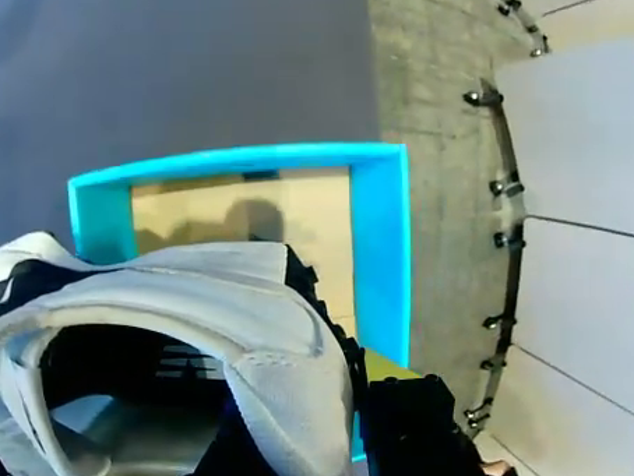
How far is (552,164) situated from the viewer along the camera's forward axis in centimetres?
105.1

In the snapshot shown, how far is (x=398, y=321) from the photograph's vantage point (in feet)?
0.929

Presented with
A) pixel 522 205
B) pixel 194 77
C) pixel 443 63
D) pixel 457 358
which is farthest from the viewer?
pixel 457 358

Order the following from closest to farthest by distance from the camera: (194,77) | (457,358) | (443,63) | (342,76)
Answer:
(194,77), (342,76), (443,63), (457,358)

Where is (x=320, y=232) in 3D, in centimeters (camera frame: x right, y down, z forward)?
(0.4, -0.7, 37.9)

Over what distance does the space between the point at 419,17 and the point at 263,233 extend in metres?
1.474

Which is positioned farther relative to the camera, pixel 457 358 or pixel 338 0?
pixel 457 358

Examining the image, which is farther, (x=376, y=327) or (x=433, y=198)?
(x=433, y=198)

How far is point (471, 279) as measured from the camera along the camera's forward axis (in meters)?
1.431

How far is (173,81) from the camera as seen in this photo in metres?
0.307

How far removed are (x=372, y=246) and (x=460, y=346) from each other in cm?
153.0

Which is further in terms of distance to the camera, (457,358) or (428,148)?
(457,358)

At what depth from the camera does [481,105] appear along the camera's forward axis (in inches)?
50.16

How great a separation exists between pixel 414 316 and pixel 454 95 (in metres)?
1.138

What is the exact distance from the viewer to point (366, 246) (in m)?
0.345

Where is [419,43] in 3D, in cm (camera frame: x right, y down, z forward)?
(48.2, -95.9, 115.1)

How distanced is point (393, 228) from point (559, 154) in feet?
4.364

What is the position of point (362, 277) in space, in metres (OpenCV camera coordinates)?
(0.058, 0.050, 0.372)

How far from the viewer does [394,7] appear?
1.087 metres

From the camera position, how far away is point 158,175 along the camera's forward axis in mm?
248

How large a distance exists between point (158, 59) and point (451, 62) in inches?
56.83

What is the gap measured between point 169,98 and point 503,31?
2.019 metres

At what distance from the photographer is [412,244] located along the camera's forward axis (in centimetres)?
130.0
